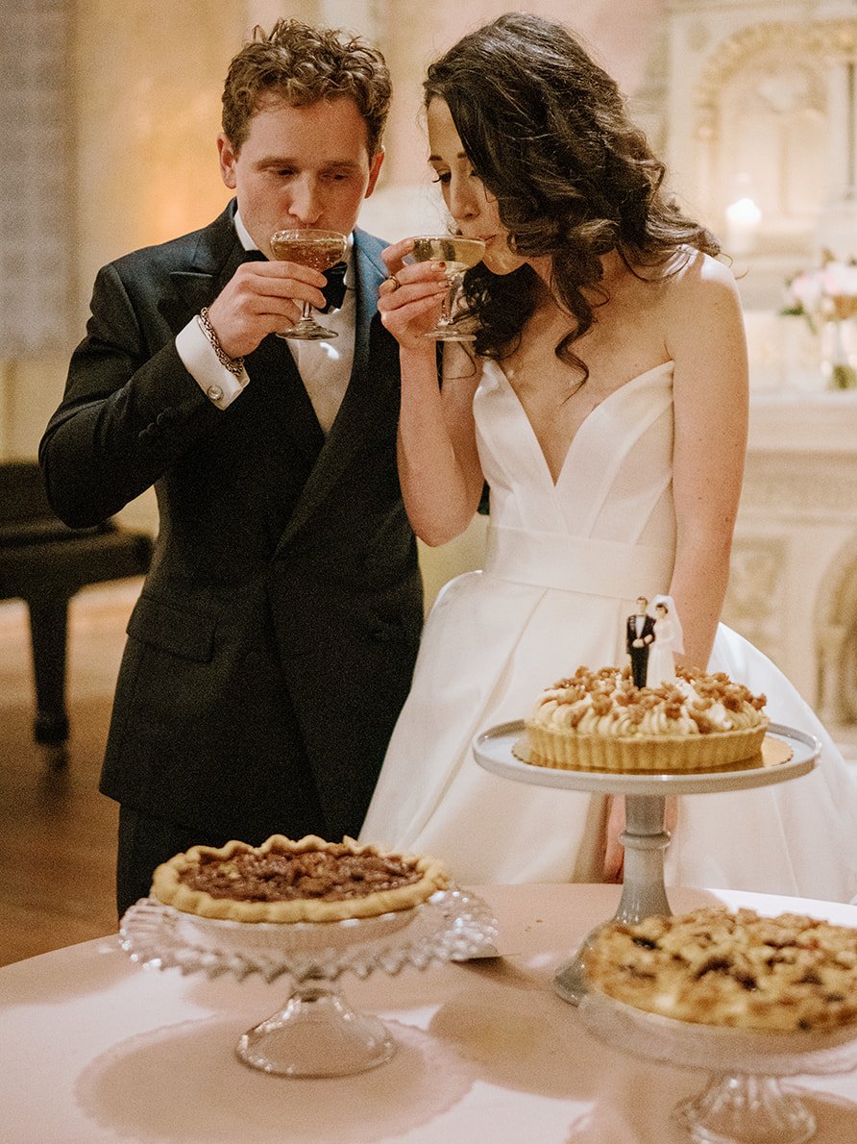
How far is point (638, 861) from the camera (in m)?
1.485
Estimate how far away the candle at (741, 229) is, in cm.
589.5
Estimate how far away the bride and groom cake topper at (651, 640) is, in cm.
159.7
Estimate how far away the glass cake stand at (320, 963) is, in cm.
132.2
